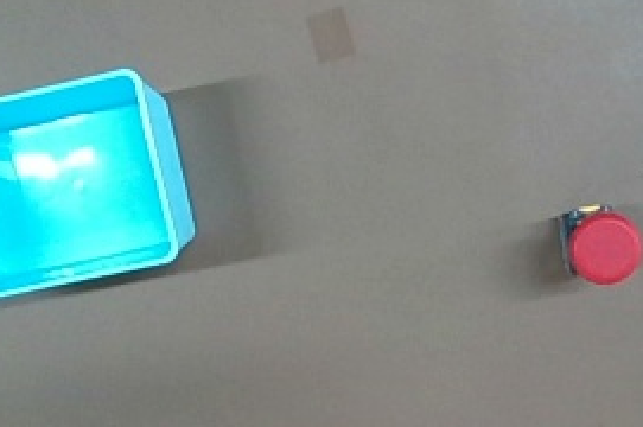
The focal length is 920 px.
**Question:** i wonder if the red button is wider than 50 mm
**Answer:** Nope

**Question:** From where this photo was taken, how far away is the red button in mm? Roughly is fine. Leave out the unit.
**Answer:** 492

